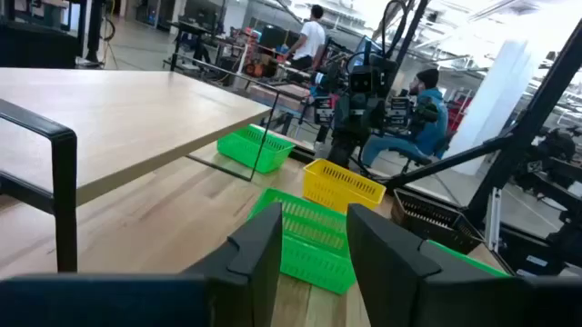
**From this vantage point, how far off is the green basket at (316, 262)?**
About 34.1 cm

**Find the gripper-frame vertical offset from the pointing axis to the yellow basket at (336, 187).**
Down: 16.7 cm

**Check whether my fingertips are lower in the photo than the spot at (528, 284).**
No

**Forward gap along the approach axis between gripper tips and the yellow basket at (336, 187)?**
About 40.1 cm

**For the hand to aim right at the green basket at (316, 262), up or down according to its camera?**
Down

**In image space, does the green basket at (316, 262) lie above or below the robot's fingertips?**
Below

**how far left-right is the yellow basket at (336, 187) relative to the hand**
Right: 6.9 cm

